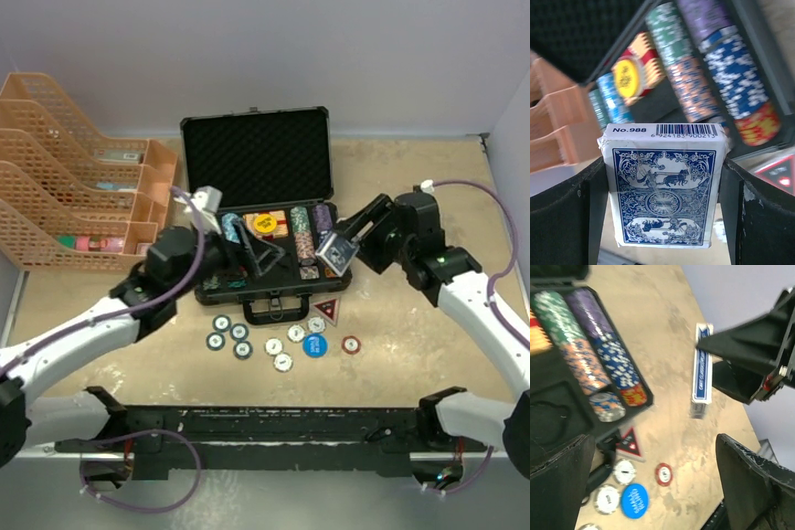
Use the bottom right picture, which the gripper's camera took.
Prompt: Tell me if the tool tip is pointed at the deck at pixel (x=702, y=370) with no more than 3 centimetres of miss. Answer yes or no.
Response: No.

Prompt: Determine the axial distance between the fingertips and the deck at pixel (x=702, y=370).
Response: 3.9 inches.

